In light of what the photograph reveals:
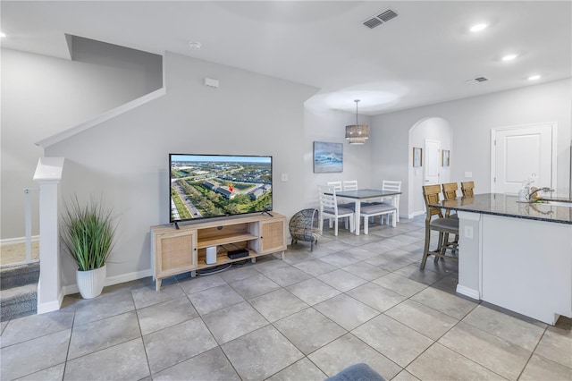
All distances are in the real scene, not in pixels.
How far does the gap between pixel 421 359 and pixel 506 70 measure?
4.36 metres

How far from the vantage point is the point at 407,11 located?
248 cm

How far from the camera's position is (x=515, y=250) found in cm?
244

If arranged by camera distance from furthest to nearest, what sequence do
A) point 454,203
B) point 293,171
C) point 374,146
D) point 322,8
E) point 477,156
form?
point 374,146 → point 477,156 → point 293,171 → point 454,203 → point 322,8

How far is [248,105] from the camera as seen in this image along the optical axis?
13.1 feet

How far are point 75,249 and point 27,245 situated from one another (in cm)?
52

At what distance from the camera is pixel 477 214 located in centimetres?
271

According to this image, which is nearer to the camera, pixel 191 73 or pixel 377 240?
pixel 191 73

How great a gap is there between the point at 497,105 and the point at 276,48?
458 cm

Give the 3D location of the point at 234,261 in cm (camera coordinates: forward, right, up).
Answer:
(361, -70, -97)

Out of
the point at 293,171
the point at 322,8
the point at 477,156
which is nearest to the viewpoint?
the point at 322,8

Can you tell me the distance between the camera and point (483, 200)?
135 inches

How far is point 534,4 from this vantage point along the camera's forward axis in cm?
238

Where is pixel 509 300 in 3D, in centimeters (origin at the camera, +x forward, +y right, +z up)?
(249, 211, -103)

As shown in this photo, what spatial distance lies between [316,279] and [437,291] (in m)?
1.33

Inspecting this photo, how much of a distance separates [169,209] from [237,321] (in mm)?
1694

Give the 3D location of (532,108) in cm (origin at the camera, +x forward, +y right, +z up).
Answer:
(469, 437, 145)

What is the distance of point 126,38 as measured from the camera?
3000 millimetres

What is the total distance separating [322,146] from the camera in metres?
6.46

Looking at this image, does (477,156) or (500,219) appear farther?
(477,156)

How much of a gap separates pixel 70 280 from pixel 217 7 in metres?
3.22

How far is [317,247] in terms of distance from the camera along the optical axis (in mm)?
4535

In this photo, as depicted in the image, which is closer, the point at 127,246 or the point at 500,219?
the point at 500,219
